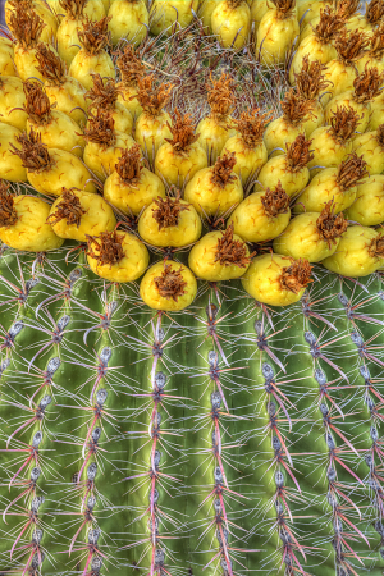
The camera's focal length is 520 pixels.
**What is the distance between the camera and the yellow cactus fruit near (216, 118) in metres? Just the number.**
0.299

**Tell me how far into the scene the single yellow fruit near (277, 279) sits, measured from the camera. Answer in metres. Just the number.**
0.267

**what depth is the fruit crown near (330, 224) at
Answer in metres. Just the number.**
0.269

**what is distance of point (231, 342) to the camera
Answer in metres. Just the number.**
0.281

